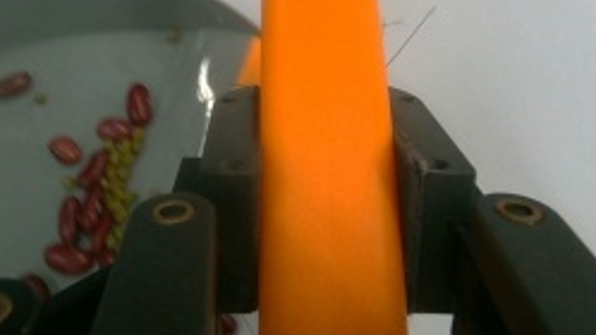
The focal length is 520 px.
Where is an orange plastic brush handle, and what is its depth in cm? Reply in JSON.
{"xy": [333, 283], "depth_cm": 7.5}
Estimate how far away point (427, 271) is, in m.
0.08
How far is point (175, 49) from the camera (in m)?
0.21
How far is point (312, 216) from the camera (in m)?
0.08
